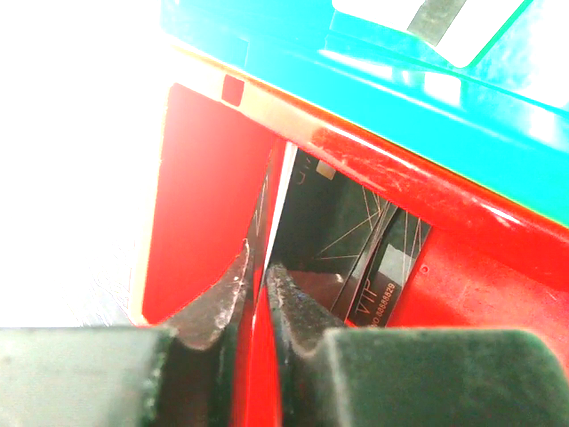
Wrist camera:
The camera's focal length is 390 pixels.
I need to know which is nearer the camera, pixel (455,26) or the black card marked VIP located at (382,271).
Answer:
pixel (455,26)
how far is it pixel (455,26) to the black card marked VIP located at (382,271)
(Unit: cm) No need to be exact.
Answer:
9
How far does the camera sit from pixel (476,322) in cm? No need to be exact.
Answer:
15
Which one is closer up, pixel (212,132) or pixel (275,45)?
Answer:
pixel (275,45)
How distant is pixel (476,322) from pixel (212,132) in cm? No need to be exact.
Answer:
12
